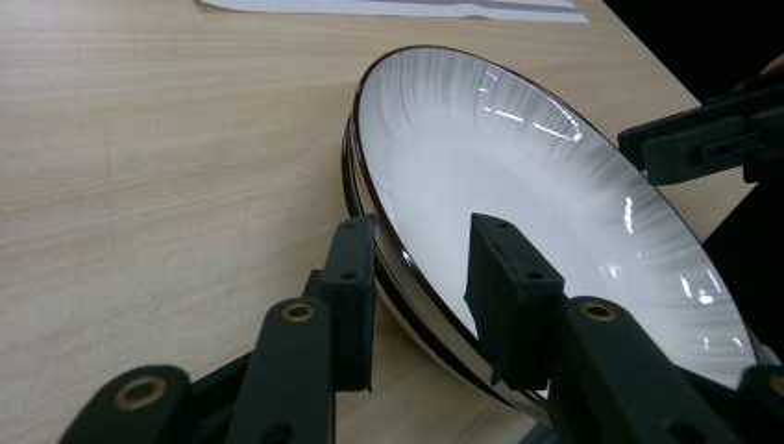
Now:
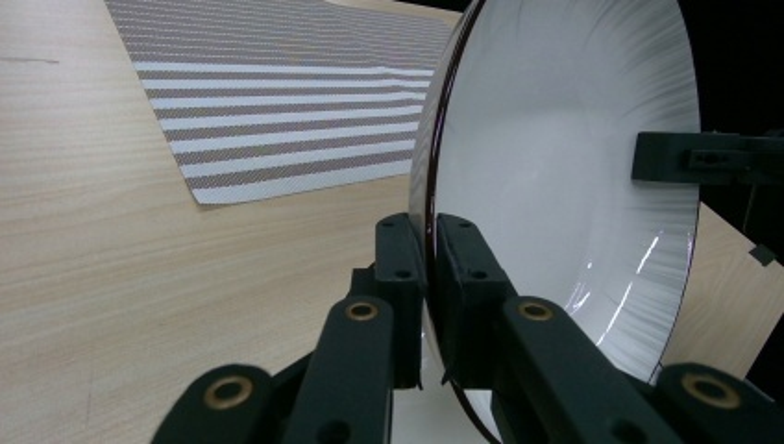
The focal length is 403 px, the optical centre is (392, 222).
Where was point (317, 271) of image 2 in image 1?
[327, 87]
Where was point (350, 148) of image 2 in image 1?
out of view
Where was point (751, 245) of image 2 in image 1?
hidden
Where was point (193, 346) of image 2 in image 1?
[208, 133]
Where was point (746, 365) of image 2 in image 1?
[712, 227]
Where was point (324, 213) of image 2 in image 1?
[332, 37]
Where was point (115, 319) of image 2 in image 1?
[123, 96]
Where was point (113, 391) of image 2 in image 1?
[132, 158]
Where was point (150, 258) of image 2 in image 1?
[152, 46]
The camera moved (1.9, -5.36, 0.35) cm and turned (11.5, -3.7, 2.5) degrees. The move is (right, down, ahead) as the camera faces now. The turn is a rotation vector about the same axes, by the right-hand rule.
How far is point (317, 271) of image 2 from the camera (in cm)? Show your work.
Same point in image 1: (327, 87)
Lens distortion: small
With the camera's turn undone = (327, 87) rotated by (-11.5, 3.7, -2.5) degrees = (352, 175)
Disparity in y = 175 − 271 = -96 px
Pixels from centre = 175 − 222 = -47 px
Depth = (focal length × move down − pixels from centre × move ahead) ÷ disparity = (403 × (-5.36) − (-47) × 0.35) ÷ (-96) = (-2160.08 − (-16.45)) ÷ (-96) = -2143.63 ÷ (-96) = 22.3 cm
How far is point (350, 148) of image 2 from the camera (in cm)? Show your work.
Same point in image 1: out of view, so can't triangulate
Depth by eye ≈ 30.9 cm
